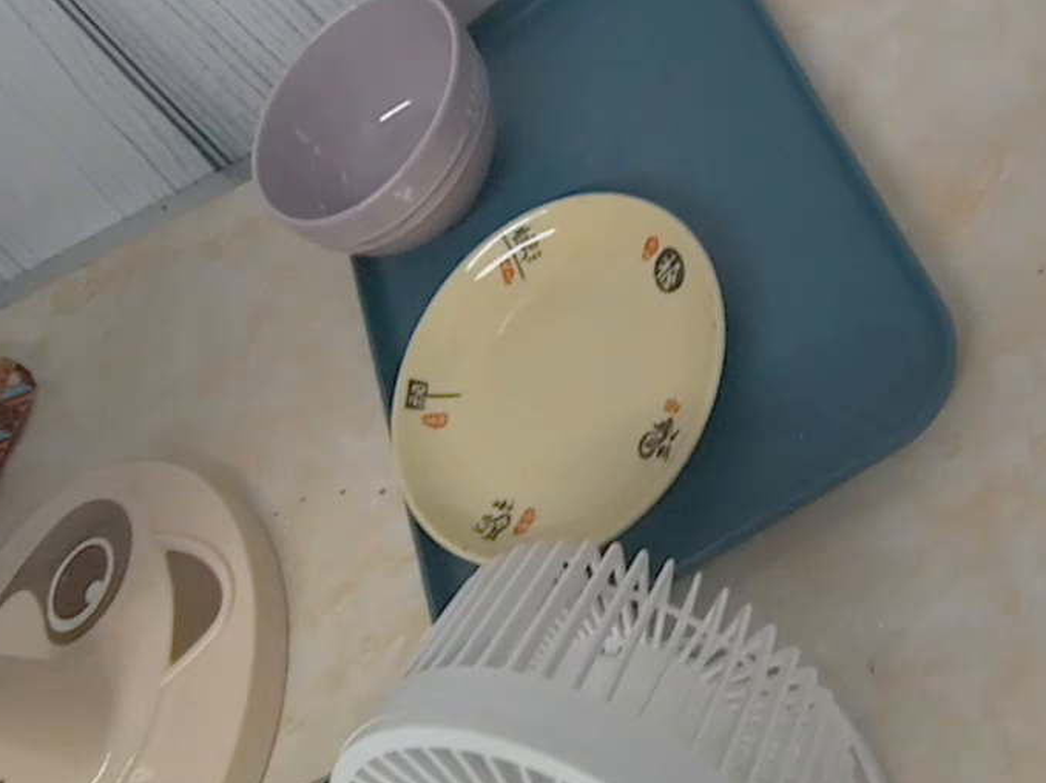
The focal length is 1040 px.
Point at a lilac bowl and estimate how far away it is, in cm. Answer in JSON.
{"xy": [371, 125], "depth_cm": 48.6}
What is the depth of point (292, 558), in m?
0.439
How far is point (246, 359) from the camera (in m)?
0.501
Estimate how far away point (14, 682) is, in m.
0.389
